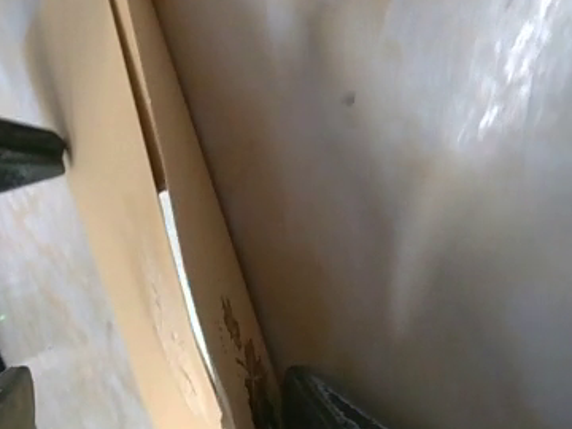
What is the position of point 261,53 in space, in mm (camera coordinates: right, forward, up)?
(-5, 125, 28)

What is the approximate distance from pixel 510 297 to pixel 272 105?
5.5 centimetres

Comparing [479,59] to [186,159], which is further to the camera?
[186,159]

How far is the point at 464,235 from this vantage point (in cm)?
10.0

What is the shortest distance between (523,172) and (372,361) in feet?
0.163

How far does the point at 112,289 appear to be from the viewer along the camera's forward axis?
0.238 meters

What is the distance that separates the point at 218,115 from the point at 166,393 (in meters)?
0.111

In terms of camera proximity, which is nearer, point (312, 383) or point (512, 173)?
point (512, 173)

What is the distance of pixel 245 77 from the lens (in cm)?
13.2

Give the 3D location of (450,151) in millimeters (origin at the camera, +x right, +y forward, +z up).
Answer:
(21, 97, 8)

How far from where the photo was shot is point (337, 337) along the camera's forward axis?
0.433 feet

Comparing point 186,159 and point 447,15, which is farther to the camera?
point 186,159

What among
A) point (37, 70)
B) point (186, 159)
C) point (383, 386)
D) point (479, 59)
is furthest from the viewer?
point (37, 70)

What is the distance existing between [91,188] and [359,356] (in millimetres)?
126

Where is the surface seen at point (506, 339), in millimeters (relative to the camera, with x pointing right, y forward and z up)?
(30, 98, -17)

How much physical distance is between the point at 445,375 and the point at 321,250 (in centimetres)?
3.2

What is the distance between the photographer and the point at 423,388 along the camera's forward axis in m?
0.116

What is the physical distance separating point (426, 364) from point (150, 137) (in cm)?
7.4

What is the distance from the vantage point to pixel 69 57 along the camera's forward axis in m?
0.205

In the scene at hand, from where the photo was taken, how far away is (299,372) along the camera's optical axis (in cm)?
13.6

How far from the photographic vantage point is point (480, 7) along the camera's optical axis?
0.287 feet

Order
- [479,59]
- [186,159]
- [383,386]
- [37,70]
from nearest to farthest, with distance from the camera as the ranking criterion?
[479,59]
[383,386]
[186,159]
[37,70]

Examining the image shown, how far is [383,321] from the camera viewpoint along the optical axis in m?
0.119
